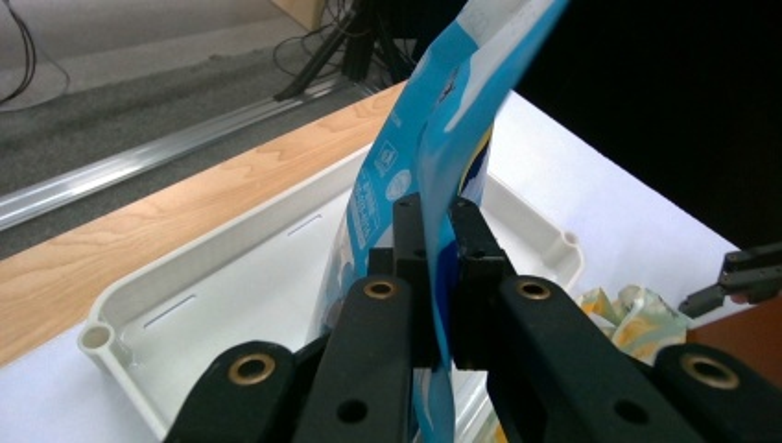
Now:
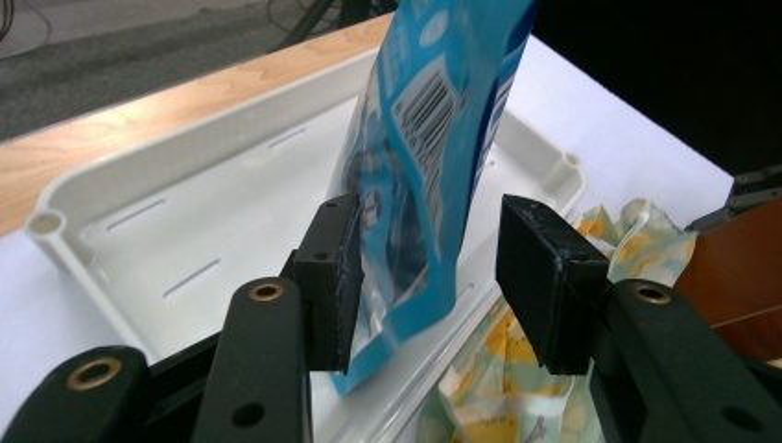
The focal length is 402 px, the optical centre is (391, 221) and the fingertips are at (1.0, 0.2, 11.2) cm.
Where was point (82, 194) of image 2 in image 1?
[125, 300]
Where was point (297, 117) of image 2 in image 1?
[314, 204]
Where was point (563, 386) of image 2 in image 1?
out of view
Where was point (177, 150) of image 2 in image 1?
[208, 249]
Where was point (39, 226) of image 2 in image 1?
[91, 340]
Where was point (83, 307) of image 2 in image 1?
[124, 408]
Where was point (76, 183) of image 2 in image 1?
[121, 293]
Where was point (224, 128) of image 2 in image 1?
[249, 226]
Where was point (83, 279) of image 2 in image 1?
[124, 381]
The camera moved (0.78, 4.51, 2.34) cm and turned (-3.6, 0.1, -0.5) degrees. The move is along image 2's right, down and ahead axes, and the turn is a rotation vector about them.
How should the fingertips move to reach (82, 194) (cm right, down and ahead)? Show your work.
In image 1: (125, 300)
Lens distortion: small
Corrected for the turn = (125, 300) rotated by (3.6, -0.1, 0.5) degrees = (126, 272)
Parallax in y = 272 − 194 = 78 px
Pixels from centre = 272 − 221 = 51 px
Depth = (focal length × move down − pixels from centre × move ahead) / parallax = (402 × 4.51 − 51 × 2.34) / 78 = (1813.02 − 119.34) / 78 = 1693.68 / 78 = 21.7 cm
Right of the camera ≈ -16.9 cm
Down from the camera ≈ -1.5 cm
From the fingertips = (right, down, depth) − fingertips = (-16.9, -1.5, 21.7) − (1.0, 0.2, 11.2) = (-17.9, -1.7, 10.5) cm
Between the fingers? no
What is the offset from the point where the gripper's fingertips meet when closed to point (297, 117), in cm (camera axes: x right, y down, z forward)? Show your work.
In image 1: (314, 204)
Lens distortion: small
Corrected for the turn = (314, 204) rotated by (3.6, -0.1, 0.5) degrees = (313, 178)
Parallax in y = 178 − 117 = 61 px
Pixels from centre = 178 − 221 = -43 px
Depth = (focal length × move down − pixels from centre × move ahead) / parallax = (402 × 4.51 − (-43) × 2.34) / 61 = (1813.02 − (-100.62)) / 61 = 1913.64 / 61 = 31.4 cm
Right of the camera = (x − centre x) × depth / focal length = (297 − 391) × 31.4 / 402 = -7.3 cm
Down from the camera = (y − centre y) × depth / focal length = (117 − 221) × 31.4 / 402 = -8.1 cm
From the fingertips = (right, down, depth) − fingertips = (-7.3, -8.1, 31.4) − (1.0, 0.2, 11.2) = (-8.3, -8.3, 20.2) cm
Between the fingers? no
